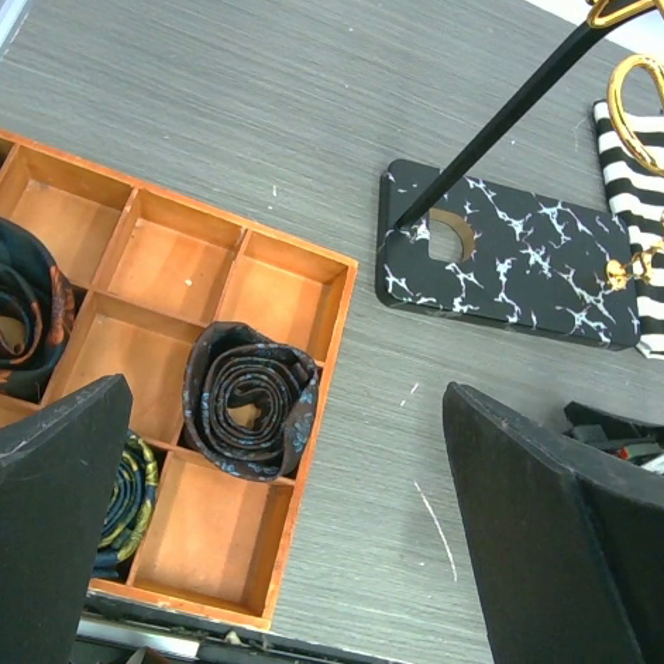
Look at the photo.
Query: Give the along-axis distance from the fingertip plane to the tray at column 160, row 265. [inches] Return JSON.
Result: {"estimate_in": 9}
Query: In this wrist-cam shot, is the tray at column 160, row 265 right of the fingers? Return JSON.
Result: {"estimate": false}
